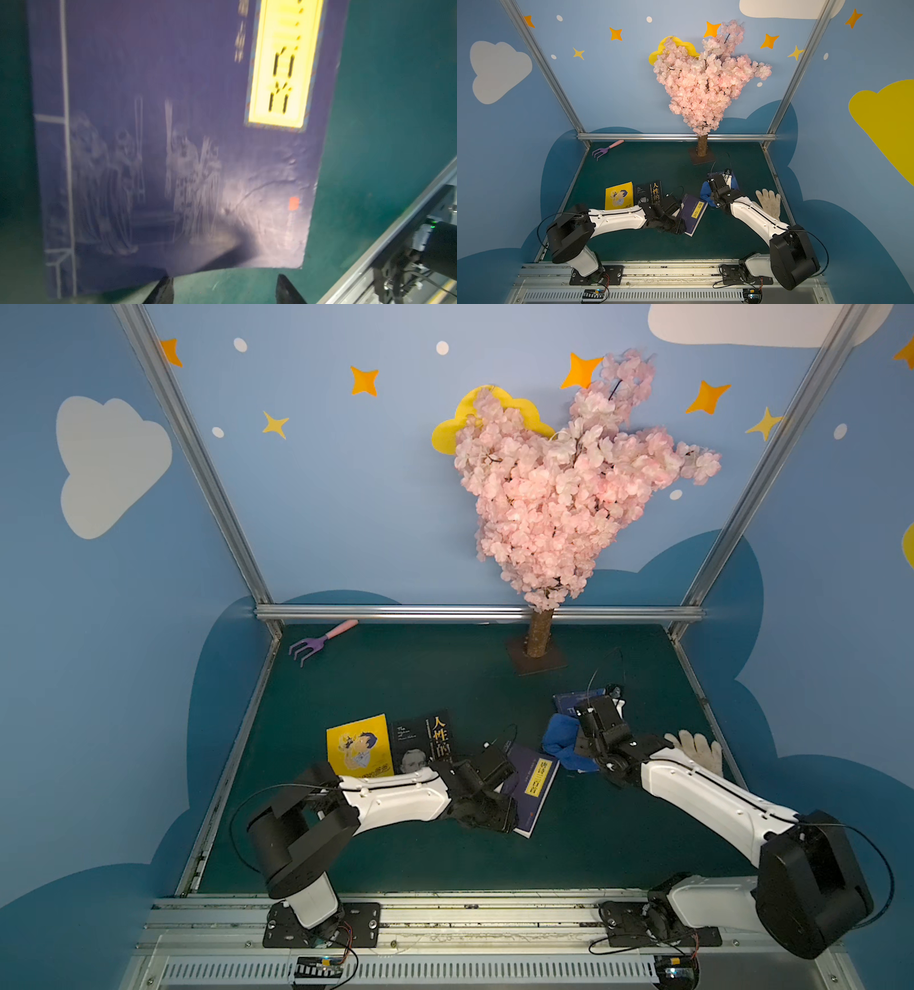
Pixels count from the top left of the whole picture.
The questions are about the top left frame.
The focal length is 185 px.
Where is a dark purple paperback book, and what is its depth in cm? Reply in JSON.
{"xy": [163, 136], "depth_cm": 8.0}
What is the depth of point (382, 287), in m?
0.227
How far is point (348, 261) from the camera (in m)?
0.195
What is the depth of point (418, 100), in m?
0.201
